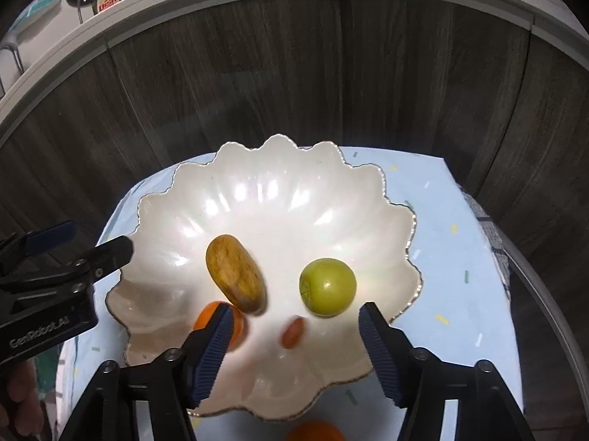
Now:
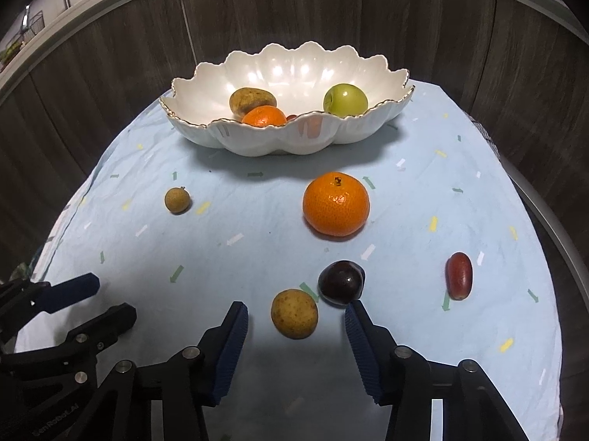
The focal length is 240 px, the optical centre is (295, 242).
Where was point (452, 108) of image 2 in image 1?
[462, 212]
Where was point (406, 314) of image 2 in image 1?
out of view
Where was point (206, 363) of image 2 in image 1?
on the gripper
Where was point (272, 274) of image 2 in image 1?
out of view
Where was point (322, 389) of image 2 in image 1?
out of view
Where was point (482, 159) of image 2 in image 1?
[488, 310]
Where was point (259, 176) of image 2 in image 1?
hidden
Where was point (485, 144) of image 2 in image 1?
[496, 277]
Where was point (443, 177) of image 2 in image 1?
hidden
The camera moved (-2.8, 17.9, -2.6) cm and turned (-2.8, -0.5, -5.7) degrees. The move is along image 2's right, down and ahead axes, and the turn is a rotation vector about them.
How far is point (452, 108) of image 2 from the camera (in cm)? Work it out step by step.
Match in image 1: (462, 212)
Lens distortion: too large to triangulate
Depth ≈ 26.9 cm
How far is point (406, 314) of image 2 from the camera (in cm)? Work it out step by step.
Match in image 1: out of view, so can't triangulate
Depth ≈ 13.3 cm
